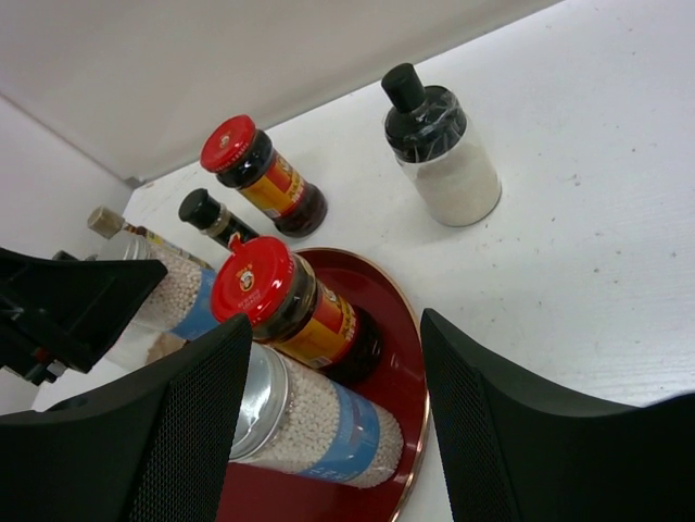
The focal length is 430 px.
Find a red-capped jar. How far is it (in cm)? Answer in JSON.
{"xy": [237, 152], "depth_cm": 38.8}
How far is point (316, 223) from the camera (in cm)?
47.6
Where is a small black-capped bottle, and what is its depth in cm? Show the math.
Location: (201, 211)
Edges: (207, 234), (227, 209)
Apparent size = √((227 − 207)² + (234 − 209)²) = 32 px
True size ≈ 3.4 cm
Distance from the camera = focal length × true size ÷ apparent size = 430 × 3.4 ÷ 32 = 45.7 cm
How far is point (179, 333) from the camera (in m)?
0.333
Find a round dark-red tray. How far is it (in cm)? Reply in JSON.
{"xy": [256, 495], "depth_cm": 35.2}
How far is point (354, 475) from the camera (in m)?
0.270
